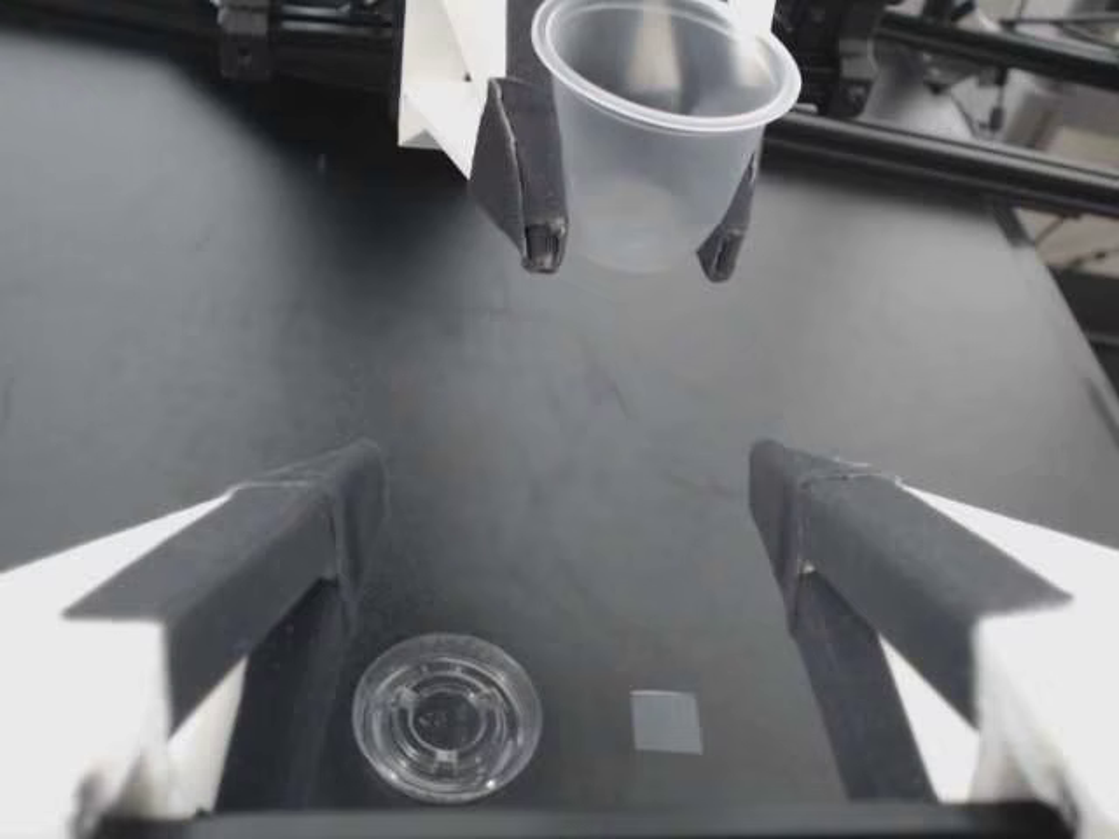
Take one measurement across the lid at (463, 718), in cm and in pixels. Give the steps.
Real size ≈ 4.9 cm
Edge pixels: (352, 718), (542, 718)
Size in pixels = 542 − 352 = 190 px
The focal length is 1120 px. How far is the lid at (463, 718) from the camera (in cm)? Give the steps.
Depth = focal length × real size / size in pixels = 1120 × 4.9 / 190 = 28.9 cm
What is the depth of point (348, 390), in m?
0.365
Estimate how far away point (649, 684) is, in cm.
31.0
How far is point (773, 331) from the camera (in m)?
0.442
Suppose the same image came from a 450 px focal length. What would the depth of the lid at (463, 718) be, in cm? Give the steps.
Depth = focal length × real size / size in pixels = 450 × 4.9 / 190 = 11.6 cm
